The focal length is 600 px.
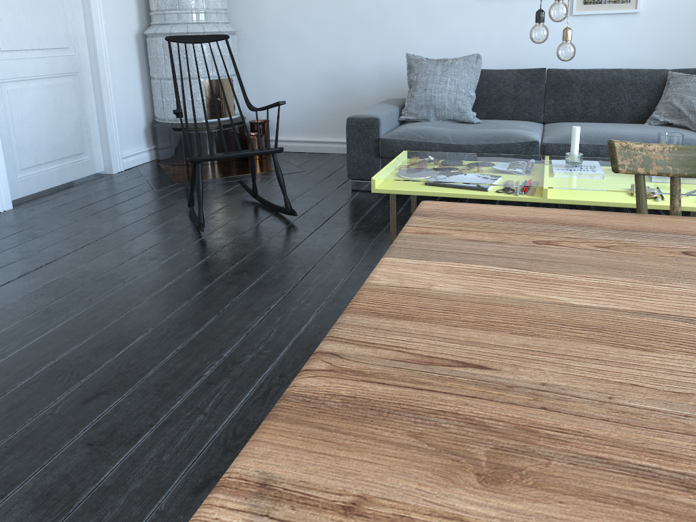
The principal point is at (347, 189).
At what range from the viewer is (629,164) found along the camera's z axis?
3.03 ft

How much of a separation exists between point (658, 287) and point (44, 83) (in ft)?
13.6

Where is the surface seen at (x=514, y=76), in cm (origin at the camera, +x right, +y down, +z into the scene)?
(115, -78, 412)

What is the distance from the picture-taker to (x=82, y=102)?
4.31 metres

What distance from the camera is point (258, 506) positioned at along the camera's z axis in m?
0.38

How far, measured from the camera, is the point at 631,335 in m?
0.57

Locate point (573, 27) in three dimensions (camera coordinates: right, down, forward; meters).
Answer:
(1.61, -1.16, 4.27)

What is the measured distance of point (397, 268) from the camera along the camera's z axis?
29.5 inches

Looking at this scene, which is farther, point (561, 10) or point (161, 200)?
point (161, 200)

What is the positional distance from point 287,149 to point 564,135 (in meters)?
2.48

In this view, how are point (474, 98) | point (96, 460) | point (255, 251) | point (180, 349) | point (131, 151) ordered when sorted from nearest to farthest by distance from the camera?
point (96, 460), point (180, 349), point (255, 251), point (474, 98), point (131, 151)

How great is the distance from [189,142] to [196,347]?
1.69 metres

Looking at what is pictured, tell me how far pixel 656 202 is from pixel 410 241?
68.7 inches

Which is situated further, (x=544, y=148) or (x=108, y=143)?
(x=108, y=143)

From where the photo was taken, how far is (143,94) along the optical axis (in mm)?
4869

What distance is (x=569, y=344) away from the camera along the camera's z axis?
561 millimetres

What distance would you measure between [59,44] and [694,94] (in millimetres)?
4064

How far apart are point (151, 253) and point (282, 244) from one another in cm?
63

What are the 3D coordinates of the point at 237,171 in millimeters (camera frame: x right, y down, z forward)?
(-830, -136, 4500)

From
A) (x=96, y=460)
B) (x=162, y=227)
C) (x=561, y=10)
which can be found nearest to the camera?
(x=96, y=460)

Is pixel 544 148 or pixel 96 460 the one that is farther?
pixel 544 148

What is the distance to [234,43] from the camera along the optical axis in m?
4.85

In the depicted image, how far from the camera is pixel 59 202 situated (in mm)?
3785
